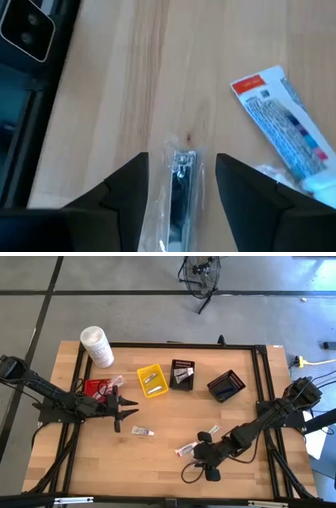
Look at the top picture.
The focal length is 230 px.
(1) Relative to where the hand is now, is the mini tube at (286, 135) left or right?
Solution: I'm going with right.
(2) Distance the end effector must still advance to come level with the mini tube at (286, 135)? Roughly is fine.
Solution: 3 centimeters more.
